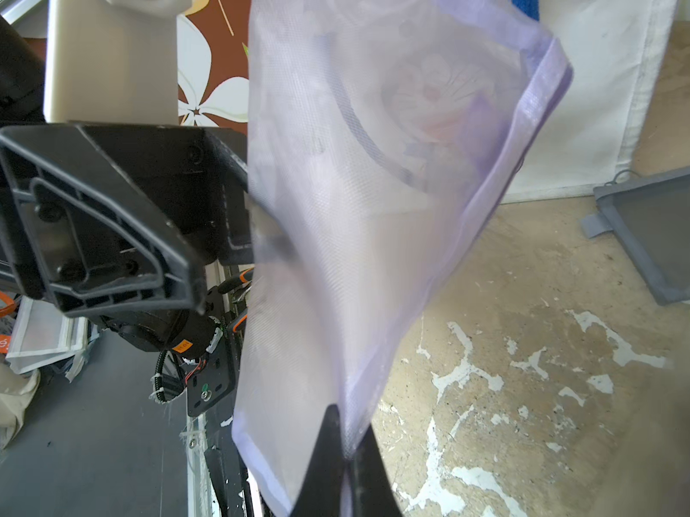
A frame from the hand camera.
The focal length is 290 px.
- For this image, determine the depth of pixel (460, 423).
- 252mm or so.
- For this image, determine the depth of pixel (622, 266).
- 261mm or so.
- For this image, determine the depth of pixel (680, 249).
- 247mm or so.
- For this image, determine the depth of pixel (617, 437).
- 206mm or so.
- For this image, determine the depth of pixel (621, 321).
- 241mm or so.
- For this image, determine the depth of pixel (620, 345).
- 233mm or so.
